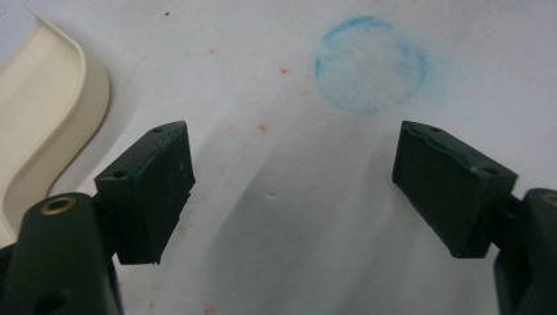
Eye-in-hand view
If I'm looking through this camera, how far away is the surface at column 277, row 151? Roughly is fine.
The camera is 12 centimeters from the surface at column 277, row 151.
distance from camera to the surface at column 514, row 134? Roughly is fine.
Approximately 10 centimeters.
Figure out whether the surface at column 346, row 238 or the surface at column 457, row 248 is nearer the camera.
The surface at column 457, row 248 is nearer.
What distance is the surface at column 272, row 134 from the camera at? Roughly is fine.
Its depth is about 12 centimeters.
Any idea how far the surface at column 272, row 134 is from the surface at column 277, row 66? Roughly is fine.
roughly 3 centimeters
Which is farther away in this picture, the surface at column 277, row 66 or the surface at column 205, row 292?
It's the surface at column 277, row 66.
